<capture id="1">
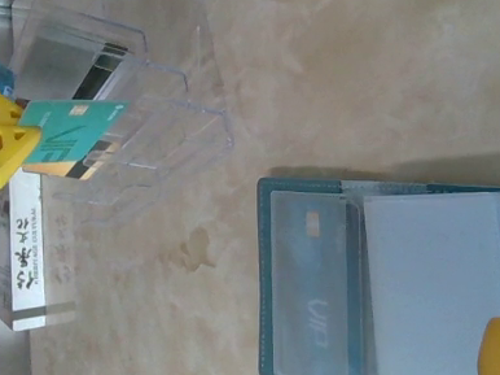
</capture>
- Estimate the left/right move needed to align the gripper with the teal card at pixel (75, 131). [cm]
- It comes to 8.9 cm to the left.
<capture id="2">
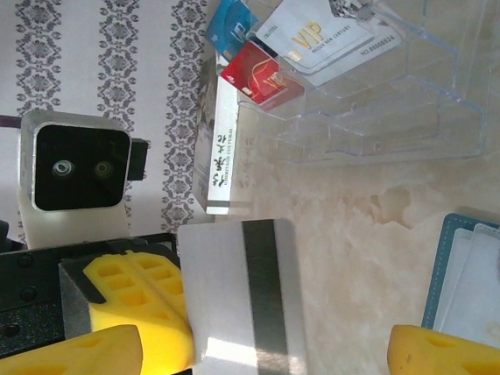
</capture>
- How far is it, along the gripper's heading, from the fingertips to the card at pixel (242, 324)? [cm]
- Roughly 1.1 cm ahead of the tips.
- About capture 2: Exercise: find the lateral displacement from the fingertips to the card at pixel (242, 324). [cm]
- Roughly 0.7 cm to the left for the card at pixel (242, 324).
